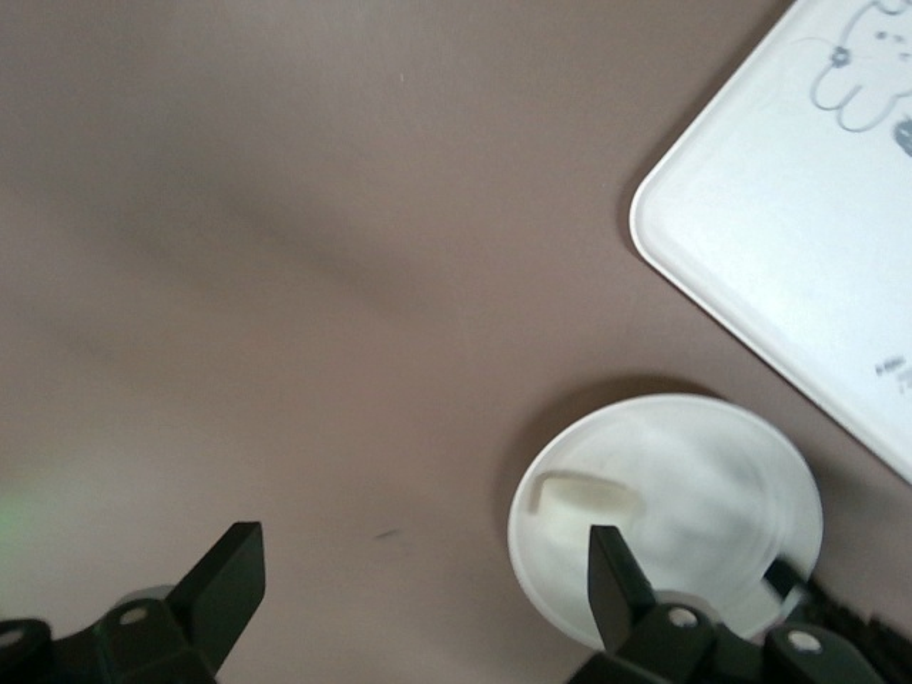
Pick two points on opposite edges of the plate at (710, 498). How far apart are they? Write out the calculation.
Actual size ≈ 20.5 cm
Edges: (509, 529), (820, 508)
Size in pixels = sqrt((820 - 509)^2 + (529 - 508)^2) = 312 px
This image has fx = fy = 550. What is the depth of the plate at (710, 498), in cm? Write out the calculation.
Distance from the camera = focal length * actual size / size in pixels = 550 * 20.5 / 312 = 36.1 cm
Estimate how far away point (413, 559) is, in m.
0.42
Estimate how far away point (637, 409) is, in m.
0.36
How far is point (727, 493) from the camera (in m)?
0.37
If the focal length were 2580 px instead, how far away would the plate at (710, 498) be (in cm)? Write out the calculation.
Distance from the camera = focal length * actual size / size in pixels = 2580 * 20.5 / 312 = 169.5 cm
